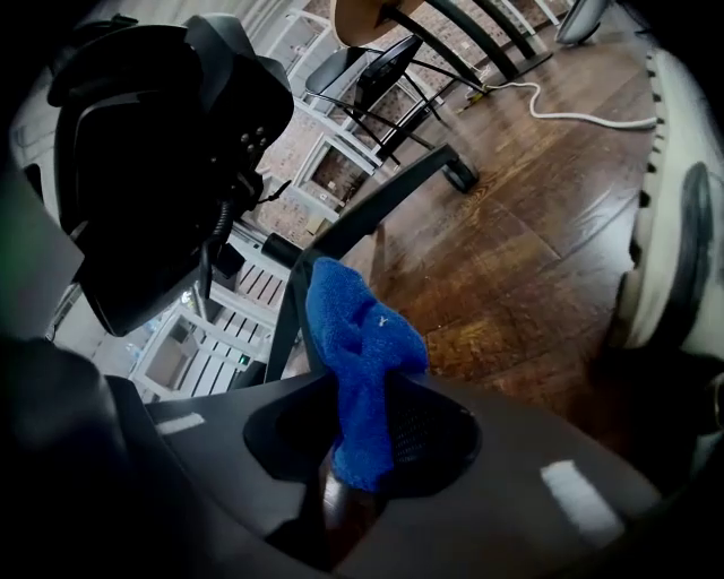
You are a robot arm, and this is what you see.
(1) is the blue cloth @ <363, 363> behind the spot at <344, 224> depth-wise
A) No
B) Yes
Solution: A
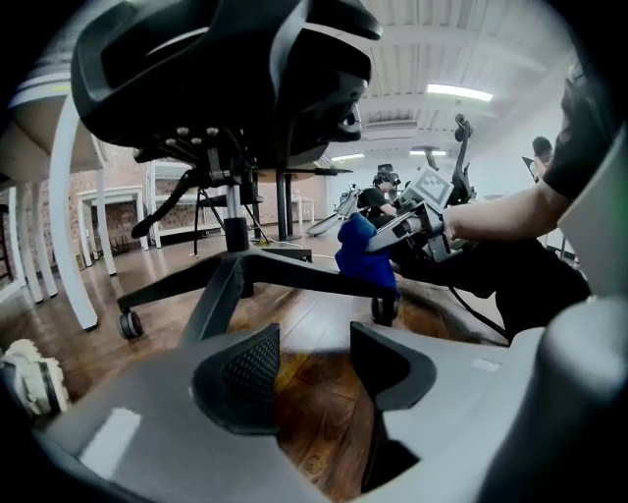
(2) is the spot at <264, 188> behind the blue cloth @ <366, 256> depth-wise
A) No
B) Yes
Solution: B
